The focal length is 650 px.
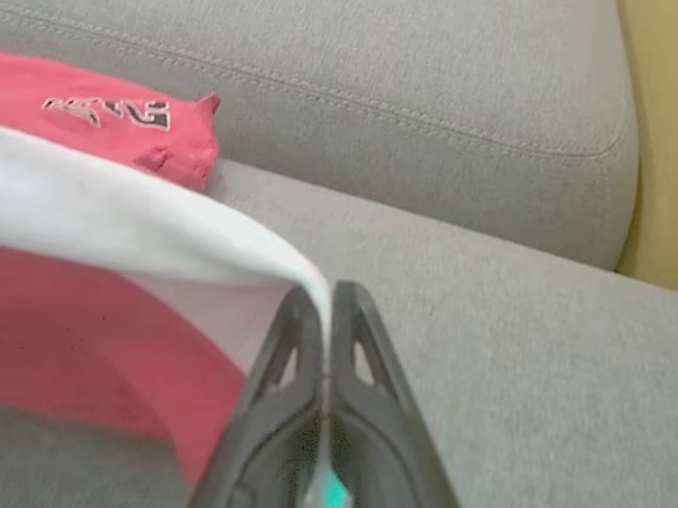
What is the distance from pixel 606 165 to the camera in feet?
1.412

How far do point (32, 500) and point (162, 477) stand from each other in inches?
1.25

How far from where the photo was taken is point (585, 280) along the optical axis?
0.286m

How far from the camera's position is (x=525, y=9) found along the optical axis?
50.4 cm

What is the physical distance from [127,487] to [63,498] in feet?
0.051

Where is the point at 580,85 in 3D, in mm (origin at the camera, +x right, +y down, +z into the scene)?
(169, -119, 456)

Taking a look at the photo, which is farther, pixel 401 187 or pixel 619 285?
pixel 401 187

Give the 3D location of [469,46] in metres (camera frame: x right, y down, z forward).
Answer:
(0.090, -0.143, 0.445)

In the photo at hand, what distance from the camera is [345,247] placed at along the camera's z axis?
0.257 meters

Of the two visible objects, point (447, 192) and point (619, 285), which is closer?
point (619, 285)

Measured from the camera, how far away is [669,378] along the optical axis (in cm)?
23.4

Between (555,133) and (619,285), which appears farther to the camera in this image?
(555,133)

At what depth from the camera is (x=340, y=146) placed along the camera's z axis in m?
0.416

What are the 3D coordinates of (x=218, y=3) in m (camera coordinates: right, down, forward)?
(-0.082, -0.171, 0.434)

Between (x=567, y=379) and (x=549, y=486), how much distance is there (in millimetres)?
46

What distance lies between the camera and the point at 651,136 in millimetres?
480

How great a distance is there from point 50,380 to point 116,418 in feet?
0.069

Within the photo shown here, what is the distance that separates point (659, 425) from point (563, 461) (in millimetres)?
43

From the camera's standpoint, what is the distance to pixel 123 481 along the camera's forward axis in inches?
6.43

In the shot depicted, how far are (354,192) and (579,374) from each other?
22.4cm

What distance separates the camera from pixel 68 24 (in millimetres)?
423
